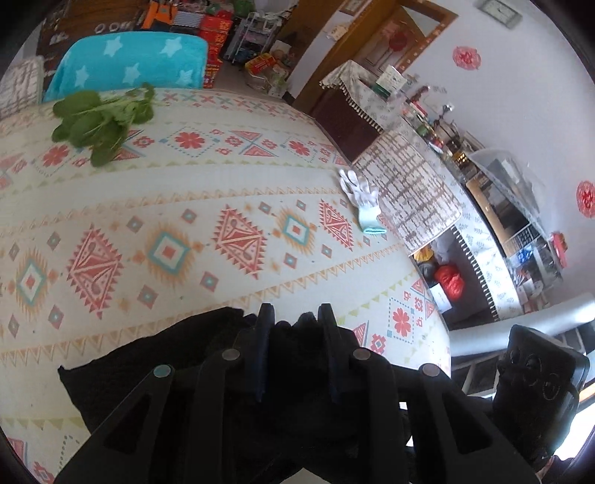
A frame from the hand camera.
In this image, is the patterned tablecloth seen at (223, 178) over 60 centimetres away from the camera? True or false?
Answer:
false
Where in the image do you see the pale blue cuff, and how far from the camera (in cm)?
Answer:
(370, 219), 46 centimetres
